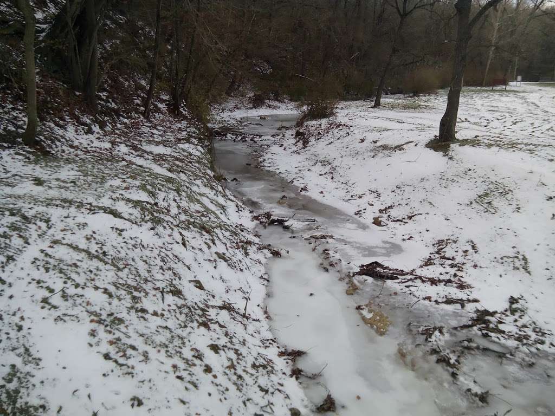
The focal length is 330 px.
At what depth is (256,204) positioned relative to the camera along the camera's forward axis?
30.3 feet

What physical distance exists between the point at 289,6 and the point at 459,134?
32465 mm

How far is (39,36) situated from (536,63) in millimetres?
58294

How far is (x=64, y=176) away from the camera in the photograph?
16.5ft

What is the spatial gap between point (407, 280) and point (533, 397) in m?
2.22

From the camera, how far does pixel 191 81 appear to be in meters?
16.8

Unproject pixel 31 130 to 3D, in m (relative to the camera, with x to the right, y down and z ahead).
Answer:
(-4.27, -1.35, 5.72)

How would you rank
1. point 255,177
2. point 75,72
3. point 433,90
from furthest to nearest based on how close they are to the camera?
1. point 433,90
2. point 255,177
3. point 75,72

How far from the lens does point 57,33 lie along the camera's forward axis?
8.87 meters

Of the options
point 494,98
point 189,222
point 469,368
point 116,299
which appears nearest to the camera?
point 116,299

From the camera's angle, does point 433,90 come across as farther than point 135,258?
Yes

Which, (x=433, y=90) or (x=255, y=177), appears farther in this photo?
(x=433, y=90)

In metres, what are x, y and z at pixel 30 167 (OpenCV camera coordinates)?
(-3.80, -0.63, 5.06)

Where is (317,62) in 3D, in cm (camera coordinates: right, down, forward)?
(440, -1608, 3634)

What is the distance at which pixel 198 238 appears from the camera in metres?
5.22

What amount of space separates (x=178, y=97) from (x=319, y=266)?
12627 millimetres

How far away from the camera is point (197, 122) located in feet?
52.0

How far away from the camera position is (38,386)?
2.14 meters

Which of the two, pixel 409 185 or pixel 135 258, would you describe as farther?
pixel 409 185

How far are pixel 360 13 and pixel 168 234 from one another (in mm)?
44094

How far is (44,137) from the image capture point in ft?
20.7

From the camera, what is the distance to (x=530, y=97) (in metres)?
23.1

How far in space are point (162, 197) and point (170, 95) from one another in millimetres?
12137
